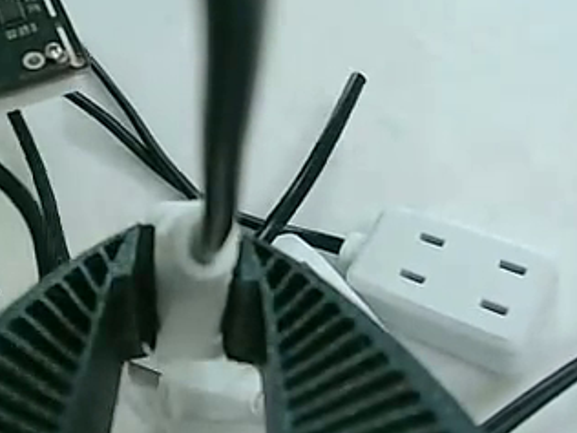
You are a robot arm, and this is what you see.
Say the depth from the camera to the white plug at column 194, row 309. 12.9 centimeters
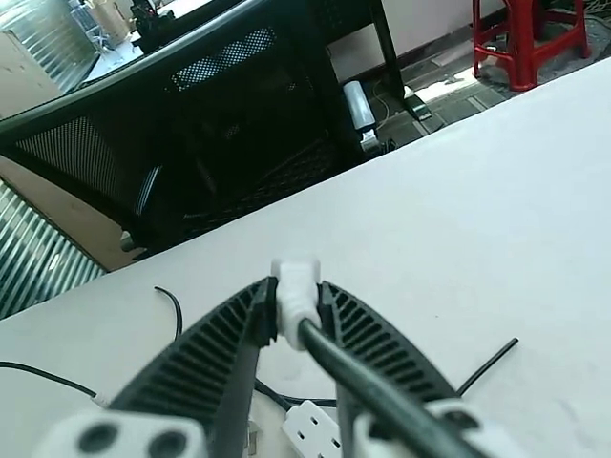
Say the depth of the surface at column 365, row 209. 42.6 centimeters
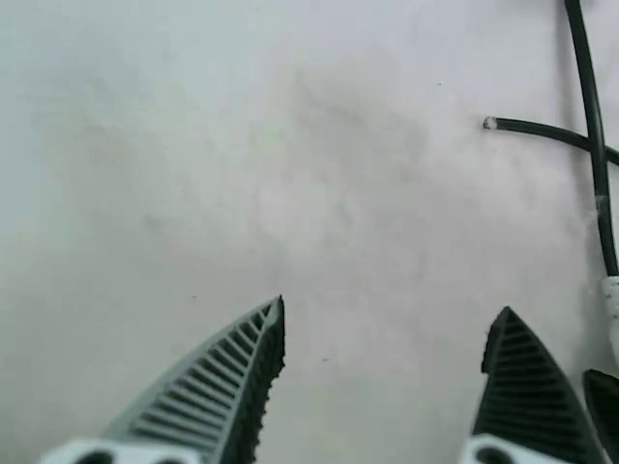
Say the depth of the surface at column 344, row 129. 18.0 centimeters
